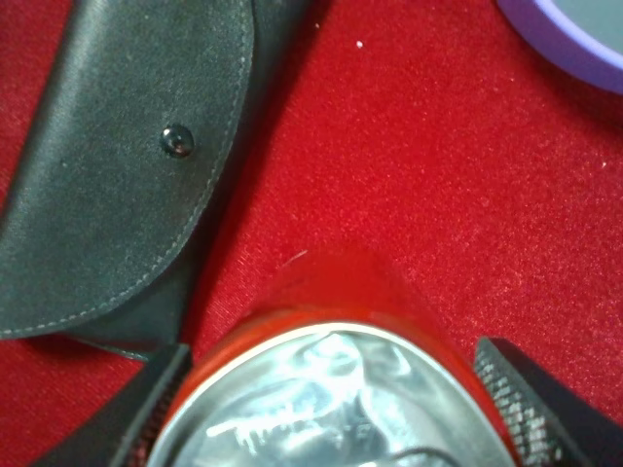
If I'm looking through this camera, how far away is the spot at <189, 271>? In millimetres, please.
Close to 211 millimetres.
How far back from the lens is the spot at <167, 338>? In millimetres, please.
That's 218 millimetres.
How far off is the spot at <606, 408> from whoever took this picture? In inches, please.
Roughly 8.7 inches.
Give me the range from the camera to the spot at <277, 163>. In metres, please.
It's roughly 0.220 metres from the lens.
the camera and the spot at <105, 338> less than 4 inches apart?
no
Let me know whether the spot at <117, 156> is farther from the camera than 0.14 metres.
yes
